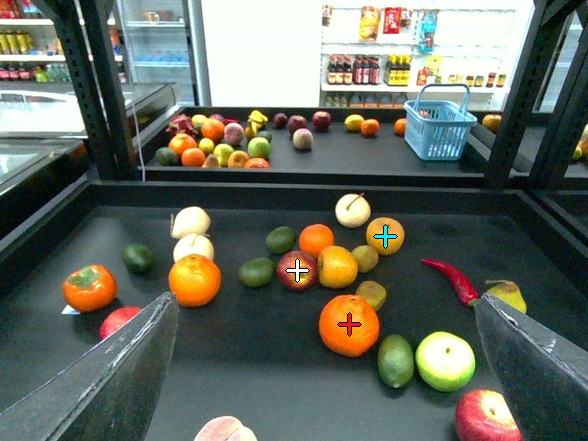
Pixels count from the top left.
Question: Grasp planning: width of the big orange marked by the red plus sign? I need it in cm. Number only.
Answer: 9.5

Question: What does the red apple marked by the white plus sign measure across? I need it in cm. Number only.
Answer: 7.6

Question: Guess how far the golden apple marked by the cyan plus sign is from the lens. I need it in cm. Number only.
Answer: 80.5

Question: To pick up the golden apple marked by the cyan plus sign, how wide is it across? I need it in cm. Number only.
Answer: 8.8

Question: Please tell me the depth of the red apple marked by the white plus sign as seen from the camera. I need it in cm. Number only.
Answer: 69.4

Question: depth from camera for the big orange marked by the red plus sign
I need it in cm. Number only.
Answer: 56.2

